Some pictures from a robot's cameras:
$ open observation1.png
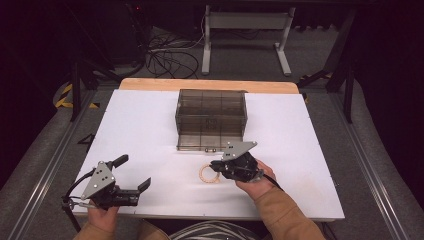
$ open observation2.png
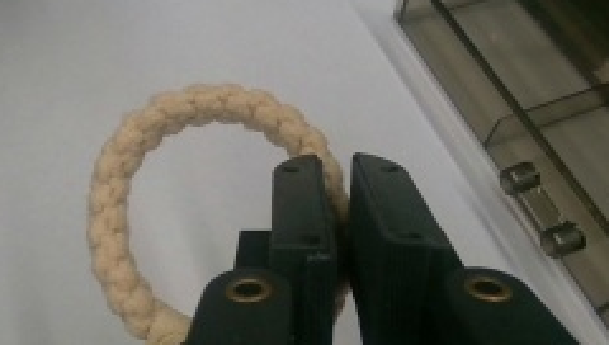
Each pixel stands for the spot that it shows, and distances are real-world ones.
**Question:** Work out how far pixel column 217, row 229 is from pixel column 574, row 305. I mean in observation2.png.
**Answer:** 12cm

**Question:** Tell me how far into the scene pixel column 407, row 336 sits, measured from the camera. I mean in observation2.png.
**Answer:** 8cm

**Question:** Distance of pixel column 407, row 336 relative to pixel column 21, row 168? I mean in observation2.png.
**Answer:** 17cm

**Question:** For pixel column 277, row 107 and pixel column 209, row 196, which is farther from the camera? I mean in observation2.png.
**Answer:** pixel column 209, row 196

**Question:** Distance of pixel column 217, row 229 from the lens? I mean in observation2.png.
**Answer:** 19cm

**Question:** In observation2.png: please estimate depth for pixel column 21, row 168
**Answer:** 20cm

